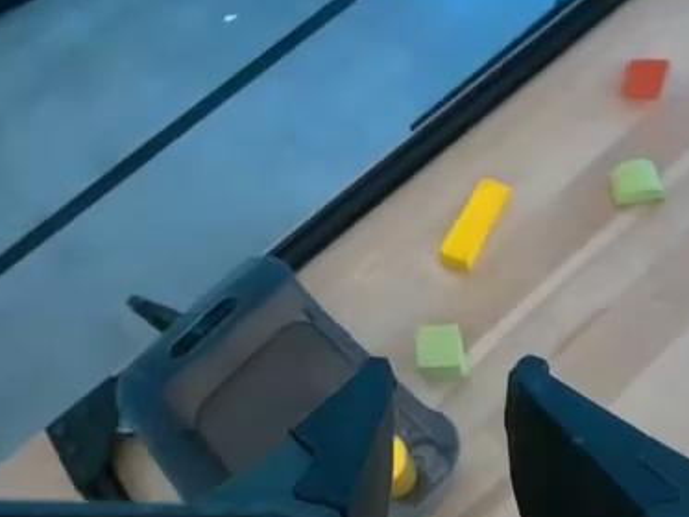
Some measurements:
### Check whether the distance from the camera to the spot at x=431, y=392 exceeds 0.2 meters.
yes

### In terms of distance from the camera, does the spot at x=50, y=288 exceed the spot at x=176, y=98?
no

### Are the camera and the spot at x=207, y=84 separated by more than 3 meters?
no

### What's the camera depth reading for the spot at x=12, y=91?
2.00 meters

### The spot at x=205, y=458 — depth?
0.42 meters

### What's the distance from my viewpoint to the spot at x=523, y=327?
0.42 meters

### Distance from the spot at x=12, y=91 to the spot at x=523, y=327?
2.05 meters

